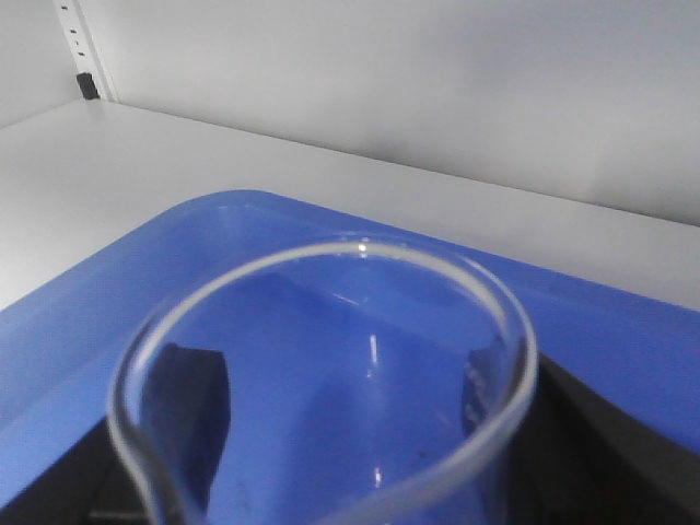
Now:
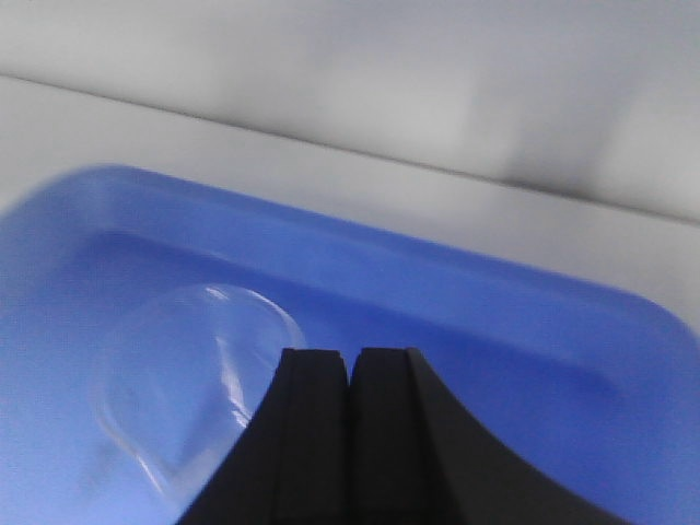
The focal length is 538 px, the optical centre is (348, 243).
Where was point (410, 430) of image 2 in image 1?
on the gripper
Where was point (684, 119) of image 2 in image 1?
out of view
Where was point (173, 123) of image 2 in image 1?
[334, 165]
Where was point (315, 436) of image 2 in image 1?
on the gripper
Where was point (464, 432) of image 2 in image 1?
on the gripper
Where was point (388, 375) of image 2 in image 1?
on the gripper
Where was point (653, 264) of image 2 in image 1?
out of view
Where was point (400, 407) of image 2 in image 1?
on the gripper
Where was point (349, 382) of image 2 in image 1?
on the gripper
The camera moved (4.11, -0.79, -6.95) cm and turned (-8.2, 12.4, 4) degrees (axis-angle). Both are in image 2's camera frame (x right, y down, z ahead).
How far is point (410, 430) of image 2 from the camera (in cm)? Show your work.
Same point in image 1: it moves with the camera, so can't triangulate
Depth by eye ≈ 8.3 cm
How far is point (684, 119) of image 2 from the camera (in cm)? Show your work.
Same point in image 1: out of view, so can't triangulate
Depth by eye ≈ 27.7 cm
